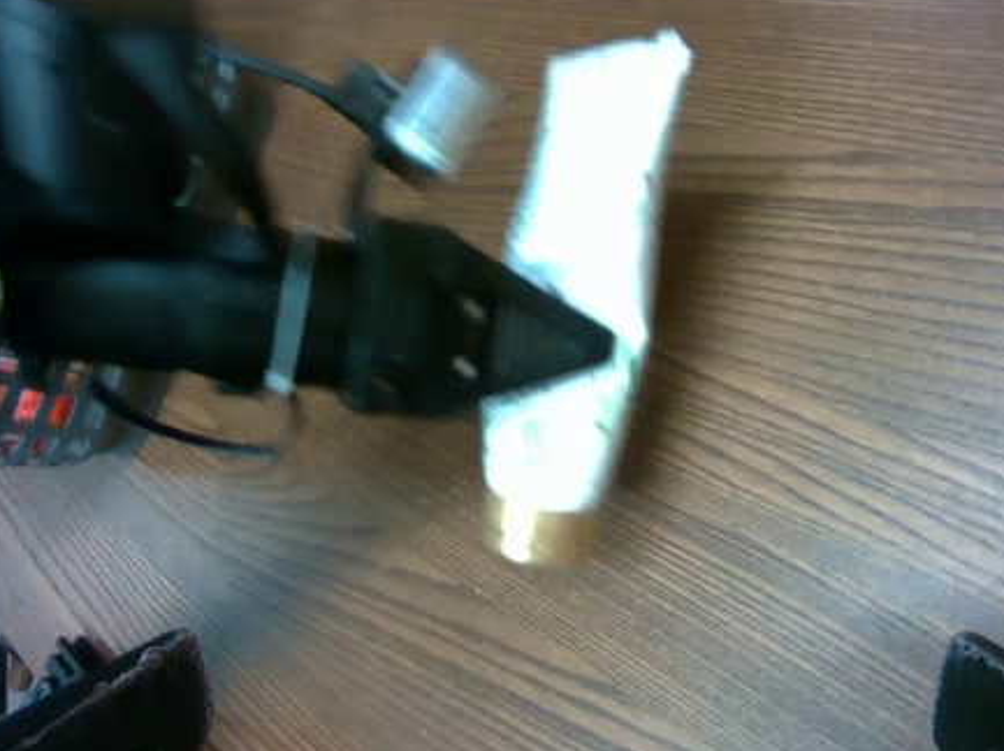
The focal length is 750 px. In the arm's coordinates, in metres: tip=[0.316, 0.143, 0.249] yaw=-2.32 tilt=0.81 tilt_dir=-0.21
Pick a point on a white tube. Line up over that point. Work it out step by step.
White tube: pixel (583, 235)
Where the gripper would land: (860, 611)
Error right in the picture ≈ -0.081 m
Error up in the picture ≈ 0.149 m
Picture right, in the arm's axes = (cos(yaw), sin(yaw)) = (cos(-2.32), sin(-2.32)) = (-0.681, -0.732)
Picture up, in the arm's axes = (-sin(yaw), cos(yaw)) = (0.732, -0.681)
Move = error right · picture right + error up · picture up = -0.081 · (-0.681, -0.732) + 0.149 · (0.732, -0.681) = (0.164, -0.042) m
New position = tip + move = (0.316, 0.143) + (0.164, -0.042) = (0.480, 0.101) m
Length of the move = √(0.164² + (-0.042)²) = 0.169 m
Lined up to begin with (within 0.02 m)? 0.169 ≥ 0.02, so no
